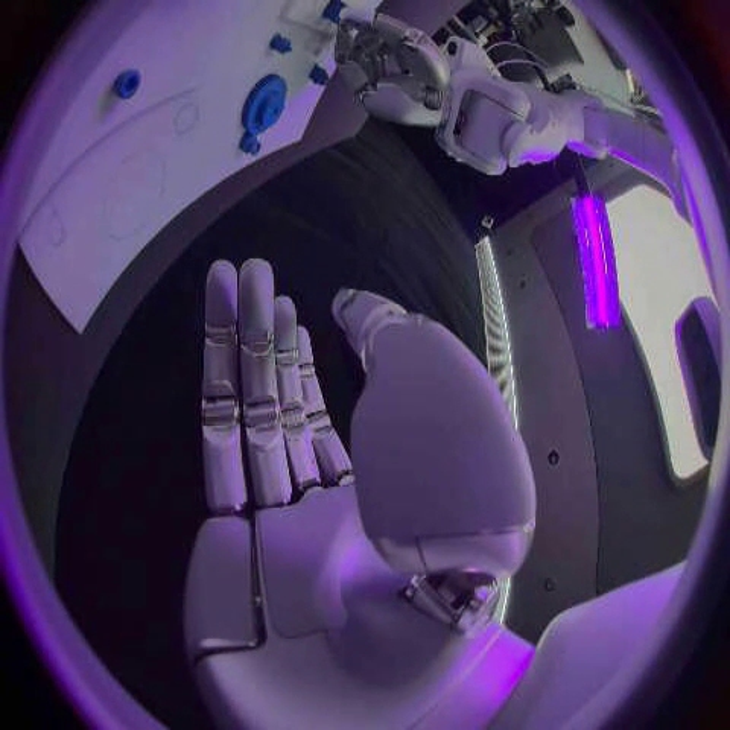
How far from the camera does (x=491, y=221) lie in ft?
6.947

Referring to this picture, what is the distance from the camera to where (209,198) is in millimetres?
191

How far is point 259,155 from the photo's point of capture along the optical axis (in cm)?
21.5

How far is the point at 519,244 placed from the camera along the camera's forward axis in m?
1.668

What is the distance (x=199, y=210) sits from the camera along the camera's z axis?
187 mm

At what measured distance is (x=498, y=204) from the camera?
1.944 m
